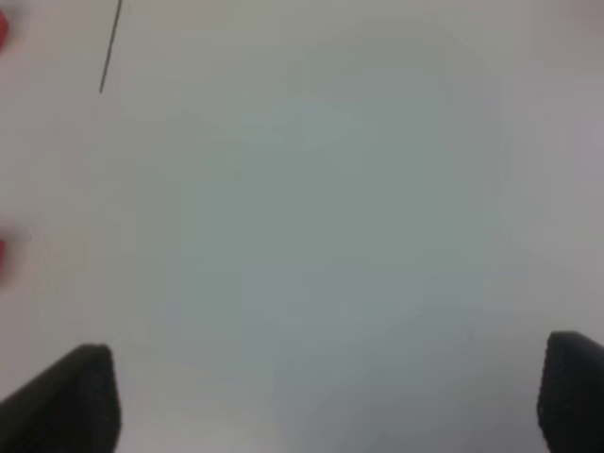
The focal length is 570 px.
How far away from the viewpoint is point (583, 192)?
17.60 inches

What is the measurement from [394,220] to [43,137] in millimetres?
273

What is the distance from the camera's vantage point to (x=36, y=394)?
0.312ft

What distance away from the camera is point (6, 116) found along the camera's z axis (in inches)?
17.72

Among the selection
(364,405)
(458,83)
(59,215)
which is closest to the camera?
(364,405)

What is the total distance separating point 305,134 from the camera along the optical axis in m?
0.459

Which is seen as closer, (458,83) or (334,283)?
(334,283)

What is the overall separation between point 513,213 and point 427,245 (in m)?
0.074

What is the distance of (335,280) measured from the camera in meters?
0.402

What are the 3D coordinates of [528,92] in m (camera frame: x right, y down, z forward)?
(0.190, -0.114, 0.491)

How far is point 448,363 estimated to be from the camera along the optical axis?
379mm

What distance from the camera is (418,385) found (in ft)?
1.219

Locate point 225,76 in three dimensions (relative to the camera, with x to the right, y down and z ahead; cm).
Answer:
(-6.6, -12.5, 48.1)

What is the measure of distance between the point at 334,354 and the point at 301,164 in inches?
5.91

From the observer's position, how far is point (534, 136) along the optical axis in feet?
1.543

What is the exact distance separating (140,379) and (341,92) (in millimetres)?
274

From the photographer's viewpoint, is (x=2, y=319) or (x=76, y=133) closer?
(x=2, y=319)

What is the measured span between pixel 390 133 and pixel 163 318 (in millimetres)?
227

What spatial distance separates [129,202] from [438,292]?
0.757 ft

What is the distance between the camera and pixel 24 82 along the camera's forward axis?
46.6 centimetres

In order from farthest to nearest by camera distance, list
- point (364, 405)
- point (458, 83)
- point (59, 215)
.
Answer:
point (458, 83), point (59, 215), point (364, 405)

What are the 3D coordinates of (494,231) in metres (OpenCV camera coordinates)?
(0.141, 0.003, 0.427)

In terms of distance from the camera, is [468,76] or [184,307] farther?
[468,76]
